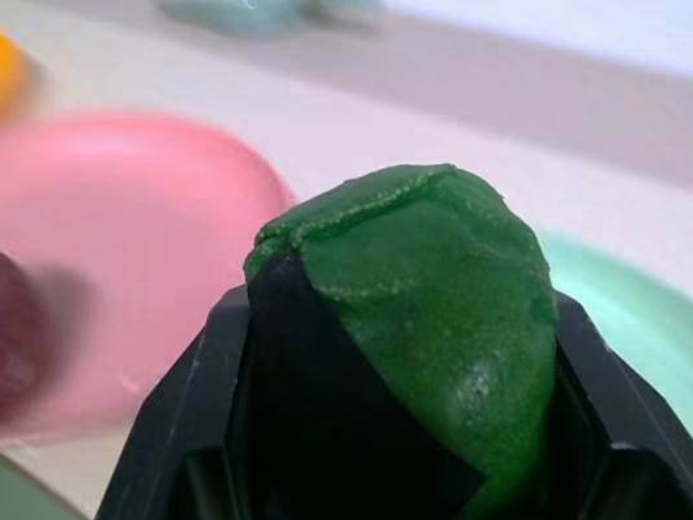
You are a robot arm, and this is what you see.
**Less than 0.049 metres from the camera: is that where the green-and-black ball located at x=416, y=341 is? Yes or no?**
No

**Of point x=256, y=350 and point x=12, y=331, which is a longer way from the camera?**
point x=12, y=331

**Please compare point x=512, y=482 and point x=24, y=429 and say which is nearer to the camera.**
point x=512, y=482

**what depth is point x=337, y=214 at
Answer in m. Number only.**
0.071

